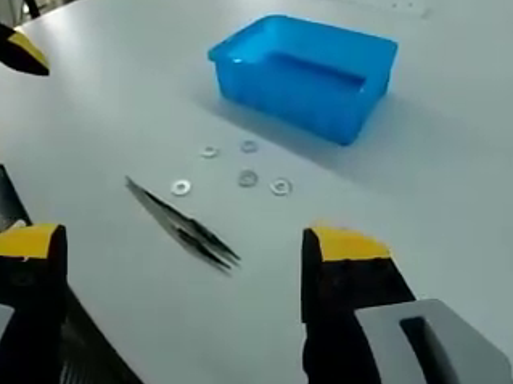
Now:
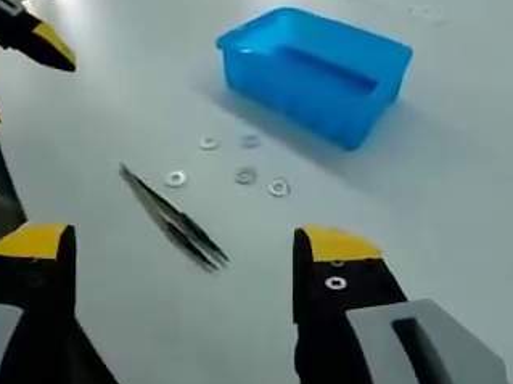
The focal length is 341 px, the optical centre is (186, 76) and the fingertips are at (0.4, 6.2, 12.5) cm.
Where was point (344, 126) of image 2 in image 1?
[338, 123]
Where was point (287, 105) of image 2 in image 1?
[280, 108]
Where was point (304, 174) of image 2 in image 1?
[303, 172]
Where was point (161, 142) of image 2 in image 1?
[162, 153]
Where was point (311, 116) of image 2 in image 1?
[304, 117]
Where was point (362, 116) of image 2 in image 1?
[354, 112]
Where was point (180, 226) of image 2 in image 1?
[191, 232]
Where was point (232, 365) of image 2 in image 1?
[251, 362]
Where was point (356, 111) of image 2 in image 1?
[348, 108]
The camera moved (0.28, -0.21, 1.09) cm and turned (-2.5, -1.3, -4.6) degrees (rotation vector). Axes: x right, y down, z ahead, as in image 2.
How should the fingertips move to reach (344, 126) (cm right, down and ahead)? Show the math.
In image 1: (338, 123)
Lens distortion: too large to triangulate
Estimated depth ~ 24.7 cm
Right of the camera ~ 12.5 cm
Down from the camera ~ 3.9 cm
From the fingertips = (right, down, depth) - fingertips = (12.5, 3.9, 24.7) - (0.4, 6.2, 12.5) = (12.1, -2.3, 12.2) cm
Between the fingers? no
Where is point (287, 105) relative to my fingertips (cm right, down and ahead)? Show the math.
In image 1: (280, 108)
Lens distortion: small
With the camera's turn undone = (280, 108) rotated by (2.5, 1.3, 4.6) degrees = (286, 101)
Parallax in y = 101 - 105 = -4 px, too small to triangulate
Estimated depth ~ 29.3 cm
Right of the camera ~ 8.9 cm
Down from the camera ~ 2.6 cm
From the fingertips = (right, down, depth) - fingertips = (8.9, 2.6, 29.3) - (0.4, 6.2, 12.5) = (8.5, -3.6, 16.8) cm
Between the fingers? no
